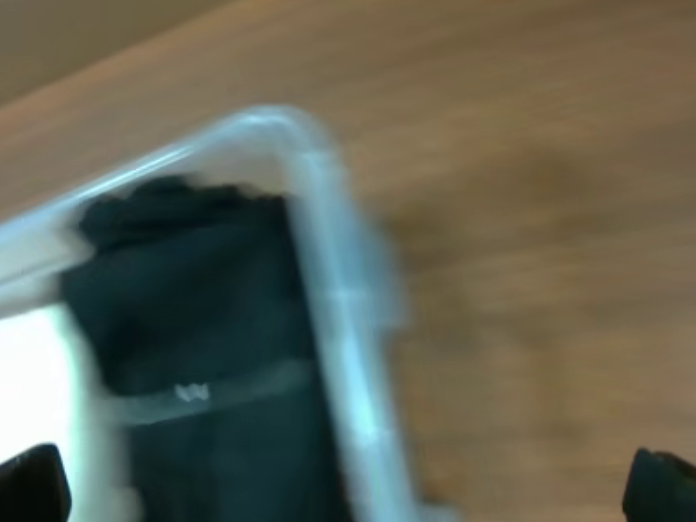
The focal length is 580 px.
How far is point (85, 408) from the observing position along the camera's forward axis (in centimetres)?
33.5

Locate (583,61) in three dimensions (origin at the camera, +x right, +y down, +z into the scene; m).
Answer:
(0.135, -0.114, 0.328)

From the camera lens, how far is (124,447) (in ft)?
0.883

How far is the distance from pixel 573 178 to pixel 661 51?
83 millimetres

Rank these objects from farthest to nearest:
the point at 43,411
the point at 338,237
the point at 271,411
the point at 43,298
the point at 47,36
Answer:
1. the point at 47,36
2. the point at 43,298
3. the point at 43,411
4. the point at 271,411
5. the point at 338,237

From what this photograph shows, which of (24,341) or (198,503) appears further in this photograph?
(24,341)

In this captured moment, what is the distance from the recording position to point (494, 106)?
1.127 ft

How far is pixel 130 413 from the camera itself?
26.4 centimetres

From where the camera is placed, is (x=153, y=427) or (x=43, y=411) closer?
(x=153, y=427)

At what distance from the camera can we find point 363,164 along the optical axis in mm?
371

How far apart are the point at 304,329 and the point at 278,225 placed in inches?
1.91

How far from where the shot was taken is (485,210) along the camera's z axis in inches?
13.23

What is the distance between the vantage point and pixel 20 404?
34.3cm

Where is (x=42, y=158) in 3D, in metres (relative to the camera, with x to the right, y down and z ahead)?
(-0.253, -0.085, 0.486)

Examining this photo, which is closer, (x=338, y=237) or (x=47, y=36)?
(x=338, y=237)

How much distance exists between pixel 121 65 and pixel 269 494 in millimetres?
371

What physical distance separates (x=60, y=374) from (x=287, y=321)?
16.3cm

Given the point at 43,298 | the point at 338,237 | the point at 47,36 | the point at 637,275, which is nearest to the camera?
the point at 338,237

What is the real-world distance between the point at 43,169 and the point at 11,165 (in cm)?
3.9

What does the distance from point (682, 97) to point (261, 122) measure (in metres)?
0.226

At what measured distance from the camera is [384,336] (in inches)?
13.62

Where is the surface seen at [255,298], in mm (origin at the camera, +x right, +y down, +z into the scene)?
(-42, 17, 265)

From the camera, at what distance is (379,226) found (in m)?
0.360
